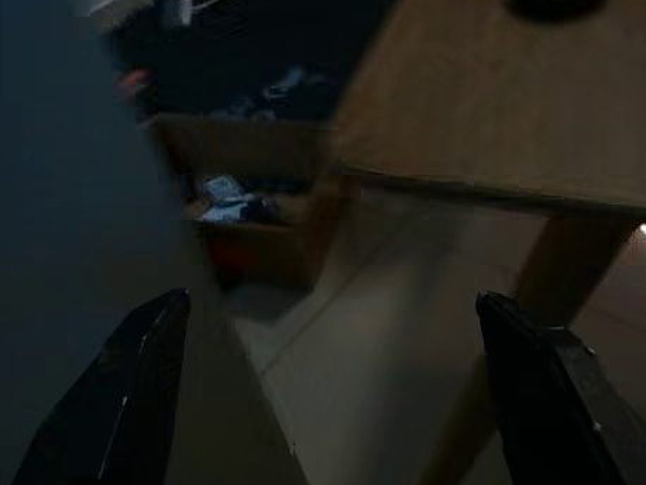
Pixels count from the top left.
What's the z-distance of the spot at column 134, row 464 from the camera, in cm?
The camera is 7.6 centimetres from the spot at column 134, row 464.
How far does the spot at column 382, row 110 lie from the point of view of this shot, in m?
0.268 metres, roughly.
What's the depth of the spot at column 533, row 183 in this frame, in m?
Roughly 0.222 metres.
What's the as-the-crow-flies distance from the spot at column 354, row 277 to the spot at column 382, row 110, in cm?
They're about 85.5 centimetres apart.
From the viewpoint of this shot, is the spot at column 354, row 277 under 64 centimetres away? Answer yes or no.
no
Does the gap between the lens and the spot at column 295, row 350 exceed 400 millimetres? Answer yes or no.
yes
